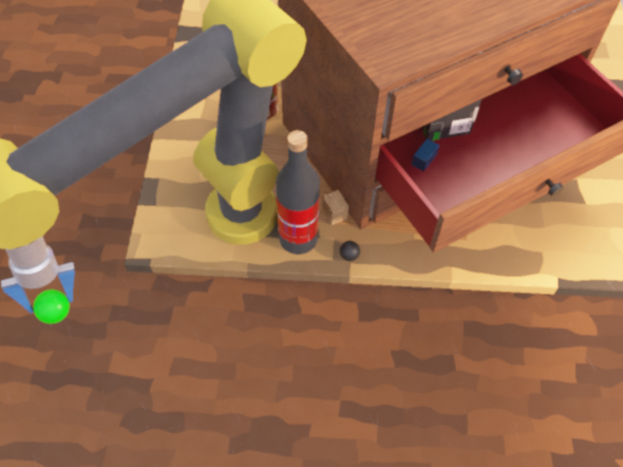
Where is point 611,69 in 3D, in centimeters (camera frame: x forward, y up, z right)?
(158.5, 38.0, 69.6)

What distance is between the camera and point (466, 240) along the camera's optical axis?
133.4cm

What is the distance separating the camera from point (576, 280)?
4.232 feet

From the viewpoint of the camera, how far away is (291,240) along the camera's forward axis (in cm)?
127.1

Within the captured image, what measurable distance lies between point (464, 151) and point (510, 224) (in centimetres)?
19.5

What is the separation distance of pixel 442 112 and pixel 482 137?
0.590ft

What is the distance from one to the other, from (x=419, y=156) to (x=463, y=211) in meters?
0.18

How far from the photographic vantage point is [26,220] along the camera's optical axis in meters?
0.94

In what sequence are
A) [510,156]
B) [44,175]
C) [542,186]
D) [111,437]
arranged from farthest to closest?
[111,437], [510,156], [542,186], [44,175]

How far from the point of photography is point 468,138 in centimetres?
128.4

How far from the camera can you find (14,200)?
0.90 meters

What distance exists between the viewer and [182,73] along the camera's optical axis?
957mm

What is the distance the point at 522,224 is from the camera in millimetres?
1355

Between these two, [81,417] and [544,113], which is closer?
[544,113]

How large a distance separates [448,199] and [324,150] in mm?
268

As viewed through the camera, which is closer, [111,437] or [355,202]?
[355,202]

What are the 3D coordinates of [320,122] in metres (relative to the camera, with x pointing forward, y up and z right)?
(1.285, 0.210, 0.017)
